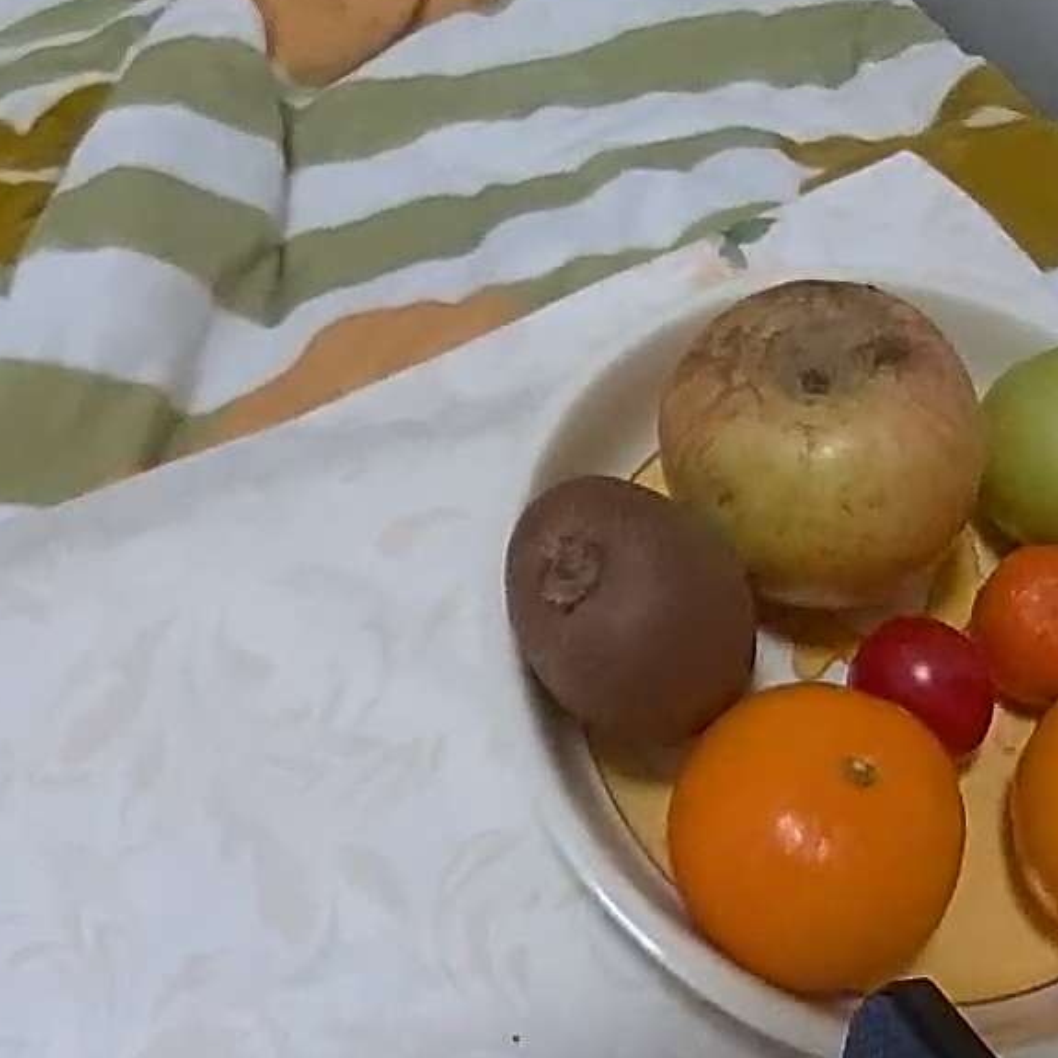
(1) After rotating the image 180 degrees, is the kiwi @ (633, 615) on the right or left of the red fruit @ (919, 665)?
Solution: right
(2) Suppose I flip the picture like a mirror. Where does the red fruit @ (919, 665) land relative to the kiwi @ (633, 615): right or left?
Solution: left
